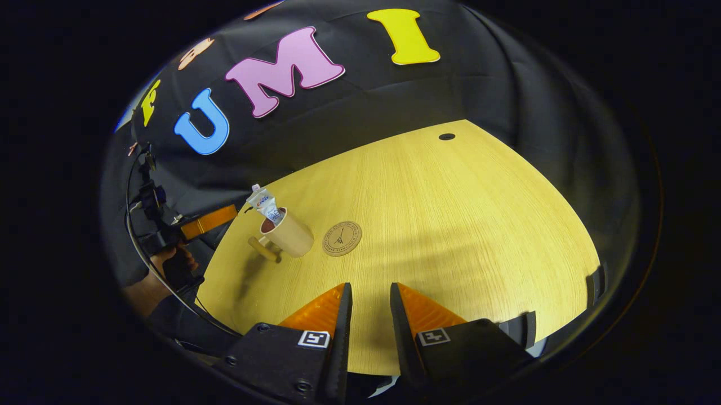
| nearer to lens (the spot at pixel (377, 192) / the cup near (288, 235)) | cup near (288, 235) |
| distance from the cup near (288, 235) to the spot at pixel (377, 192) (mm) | 232 |
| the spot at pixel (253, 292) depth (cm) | 34 |
